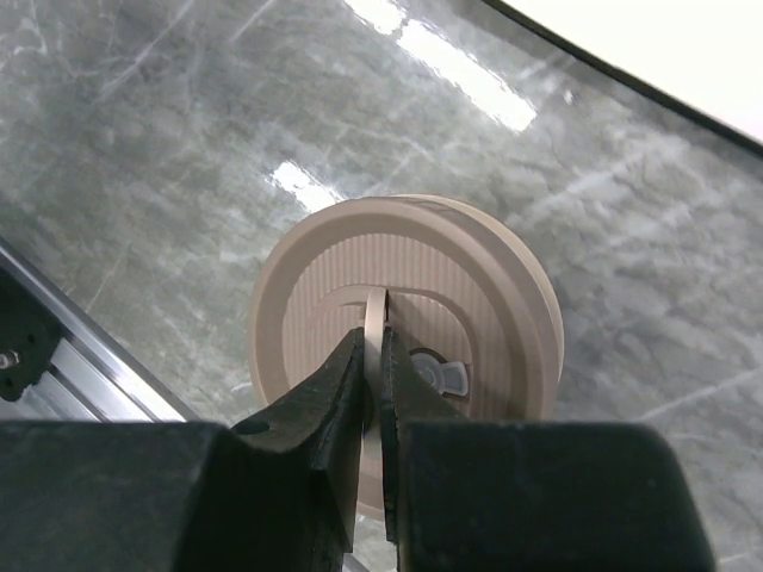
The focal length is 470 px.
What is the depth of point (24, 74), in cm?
27.0
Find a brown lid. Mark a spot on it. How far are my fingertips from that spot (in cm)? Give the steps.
Where the fingertips would meet: pixel (373, 341), depth ≈ 14.9 cm
Brown lid: pixel (470, 294), depth ≈ 15.7 cm
Forward = object depth − fingertip depth = 15.7 − 14.9 = 0.8 cm
Right of the fingertips ≈ 3.2 cm
Down from the fingertips ≈ -1.5 cm
Straight-line distance = √(forward² + right² + down²) = √(0.8² + 3.2² + (-1.5)²) = 3.6 cm
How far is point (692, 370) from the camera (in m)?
0.20
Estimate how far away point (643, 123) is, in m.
0.19
